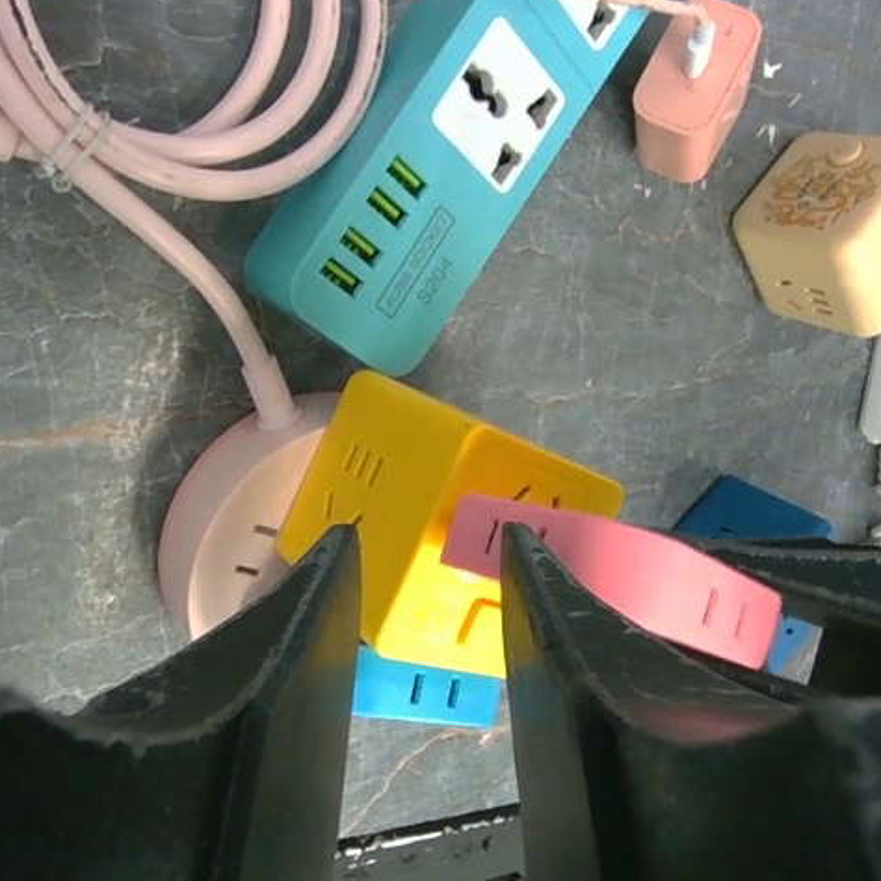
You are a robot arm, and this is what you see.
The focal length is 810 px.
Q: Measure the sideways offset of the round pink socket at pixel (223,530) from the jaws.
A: Left: 2.3 inches
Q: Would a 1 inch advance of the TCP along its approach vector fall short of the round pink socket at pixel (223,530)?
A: Yes
